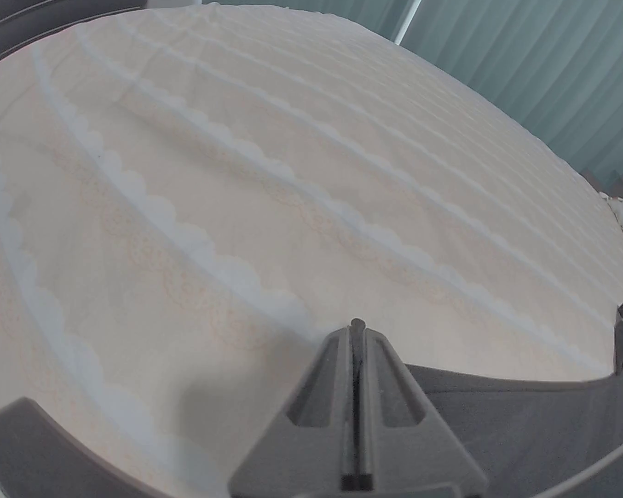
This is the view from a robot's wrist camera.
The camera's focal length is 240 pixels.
Of the point at 224,262 and the point at 530,326, nearest the camera position is the point at 224,262.
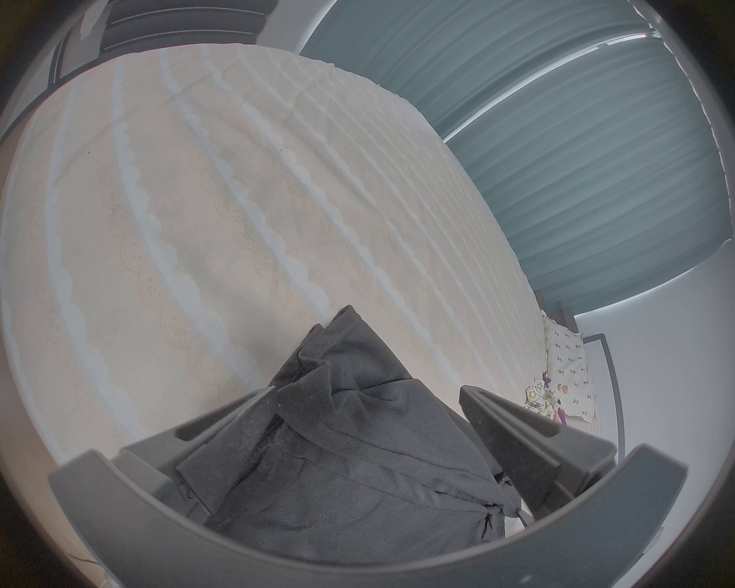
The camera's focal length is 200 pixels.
Of the point at 232,383 and the point at 460,150, nearest the camera position is the point at 232,383.
